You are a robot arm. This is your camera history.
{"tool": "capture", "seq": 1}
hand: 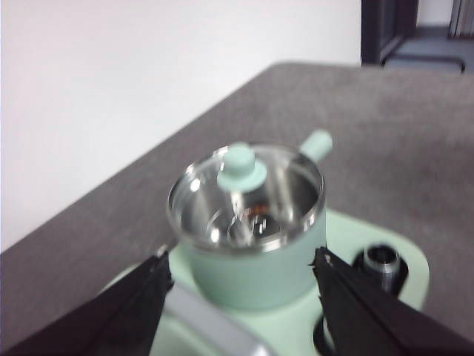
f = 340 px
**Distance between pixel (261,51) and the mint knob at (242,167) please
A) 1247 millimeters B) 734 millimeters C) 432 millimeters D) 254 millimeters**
B

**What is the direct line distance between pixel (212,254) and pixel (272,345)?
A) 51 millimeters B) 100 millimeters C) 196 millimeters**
B

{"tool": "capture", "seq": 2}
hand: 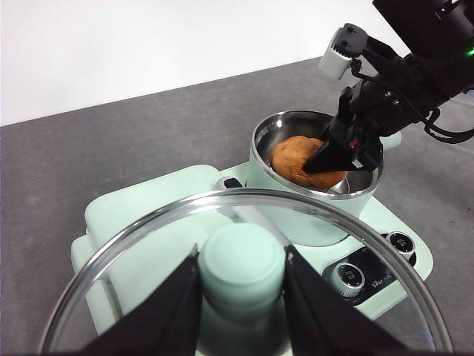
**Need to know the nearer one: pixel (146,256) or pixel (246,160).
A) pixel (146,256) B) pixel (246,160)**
A

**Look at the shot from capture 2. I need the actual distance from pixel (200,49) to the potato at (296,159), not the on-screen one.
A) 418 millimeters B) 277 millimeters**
A

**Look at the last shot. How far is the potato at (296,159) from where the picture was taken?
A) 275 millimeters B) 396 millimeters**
B

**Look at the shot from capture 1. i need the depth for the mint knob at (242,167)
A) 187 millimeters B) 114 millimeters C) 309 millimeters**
C

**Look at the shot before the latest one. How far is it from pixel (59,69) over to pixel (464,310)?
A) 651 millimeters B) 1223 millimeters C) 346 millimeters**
A

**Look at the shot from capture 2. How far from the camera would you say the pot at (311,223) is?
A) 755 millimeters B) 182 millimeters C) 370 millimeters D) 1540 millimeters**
C

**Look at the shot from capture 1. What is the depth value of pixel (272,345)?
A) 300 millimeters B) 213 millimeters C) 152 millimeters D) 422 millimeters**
A

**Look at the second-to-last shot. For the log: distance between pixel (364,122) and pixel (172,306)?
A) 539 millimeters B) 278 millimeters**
A

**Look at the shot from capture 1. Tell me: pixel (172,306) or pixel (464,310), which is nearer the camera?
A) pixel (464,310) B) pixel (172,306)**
B

